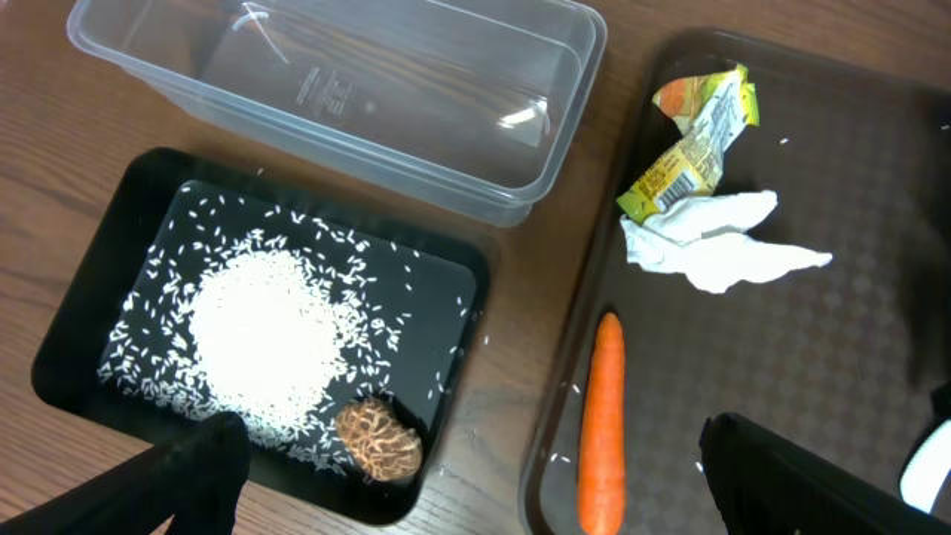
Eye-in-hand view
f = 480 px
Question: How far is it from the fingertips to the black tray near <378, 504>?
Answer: 10.4 inches

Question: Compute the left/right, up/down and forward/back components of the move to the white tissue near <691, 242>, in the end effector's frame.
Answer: 5.7 inches right / 2.2 inches down / 9.1 inches forward

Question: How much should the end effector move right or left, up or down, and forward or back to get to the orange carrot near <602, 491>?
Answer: 3.0 inches right / 7.3 inches down / 5.4 inches forward

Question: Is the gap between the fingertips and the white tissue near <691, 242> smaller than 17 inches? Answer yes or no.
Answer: yes

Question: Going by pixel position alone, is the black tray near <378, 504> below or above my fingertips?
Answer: below

